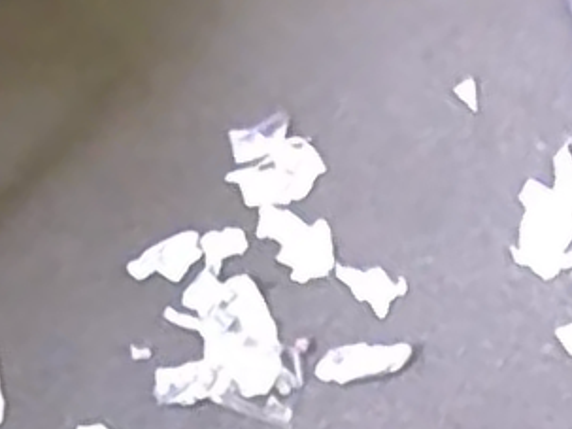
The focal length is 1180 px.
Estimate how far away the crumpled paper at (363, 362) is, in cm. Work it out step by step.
Opposite edges: (313, 373), (414, 352)
Actual size ≈ 12.7 cm
Size in the image = sqrt((414 - 313)^2 + (373 - 352)^2) = 103 px
Distance = focal length * actual size / size in the image = 1180 * 12.7 / 103 = 145.5 cm
